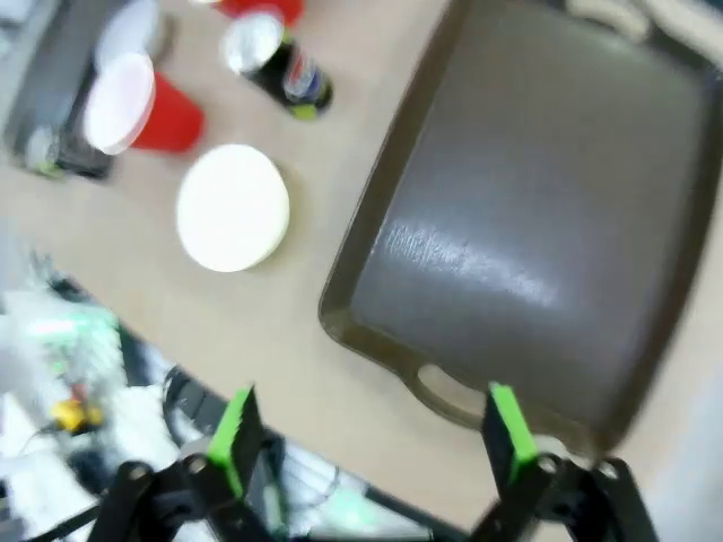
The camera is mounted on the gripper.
Depth of the spot at pixel (259,320) from the viewer in mm?
=> 401
Not the pixel distance, the real one: how far is the spot at pixel (303,348) from the spot at pixel (533,339) in mm?
=> 211
How far is the spot at pixel (695,401) away from the spot at pixel (259,320) in mm?
=> 425
